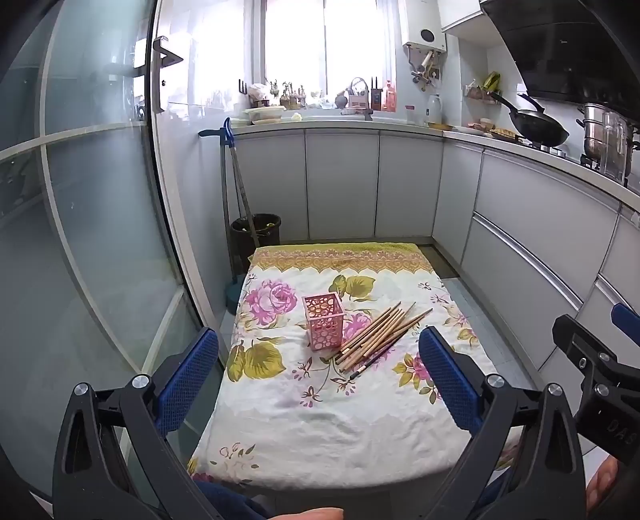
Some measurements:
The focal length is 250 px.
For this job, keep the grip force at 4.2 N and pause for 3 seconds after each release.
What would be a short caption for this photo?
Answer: Chopsticks and pink holder on kitchen table
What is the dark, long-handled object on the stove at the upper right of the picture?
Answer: A black wok
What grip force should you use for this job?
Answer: I should use a grip force of 4.2 N.
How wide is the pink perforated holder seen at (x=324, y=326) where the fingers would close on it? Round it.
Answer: about 0.07 m
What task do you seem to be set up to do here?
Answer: Putting the chopsticks into the holder
